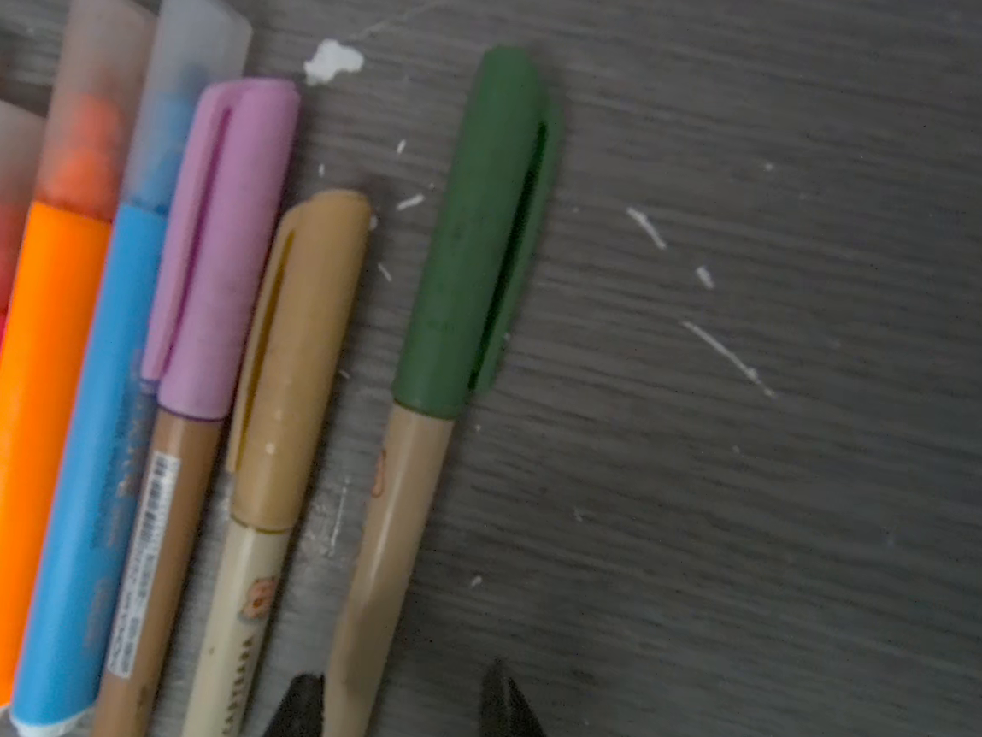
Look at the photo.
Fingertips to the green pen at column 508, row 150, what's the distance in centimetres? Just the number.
8.7
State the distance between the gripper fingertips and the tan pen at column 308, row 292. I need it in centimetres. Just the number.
6.6
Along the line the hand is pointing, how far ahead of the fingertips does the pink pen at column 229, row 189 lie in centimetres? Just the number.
4.0
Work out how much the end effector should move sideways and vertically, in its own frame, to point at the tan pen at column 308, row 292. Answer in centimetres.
left: 1.6 / up: 5.5
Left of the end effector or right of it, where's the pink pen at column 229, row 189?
left
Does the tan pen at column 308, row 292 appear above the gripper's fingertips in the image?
yes
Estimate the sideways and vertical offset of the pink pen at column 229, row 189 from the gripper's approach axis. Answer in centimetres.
left: 3.0 / up: 7.0
